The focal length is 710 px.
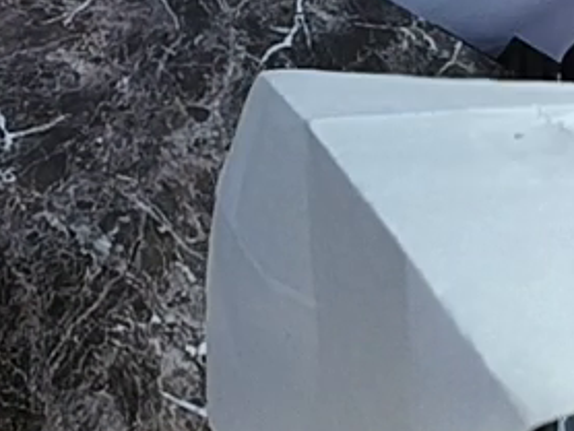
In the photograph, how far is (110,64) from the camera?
18.77 inches

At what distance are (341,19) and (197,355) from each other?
0.375 metres

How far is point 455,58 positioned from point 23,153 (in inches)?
17.10

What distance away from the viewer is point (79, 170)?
41.4cm

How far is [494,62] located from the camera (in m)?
0.692

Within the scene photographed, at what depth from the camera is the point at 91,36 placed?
19.09 inches

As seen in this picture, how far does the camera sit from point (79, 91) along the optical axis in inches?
17.69

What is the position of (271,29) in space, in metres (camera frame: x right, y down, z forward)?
(-0.014, -0.153, 0.577)

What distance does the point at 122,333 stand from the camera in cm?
36.2

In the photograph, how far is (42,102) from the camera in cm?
43.1

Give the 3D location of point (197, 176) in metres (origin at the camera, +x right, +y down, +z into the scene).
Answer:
(-0.057, -0.024, 0.448)

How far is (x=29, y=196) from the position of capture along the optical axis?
386 mm

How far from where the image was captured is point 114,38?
19.41 inches

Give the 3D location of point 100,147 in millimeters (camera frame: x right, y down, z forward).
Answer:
(-116, -40, 430)
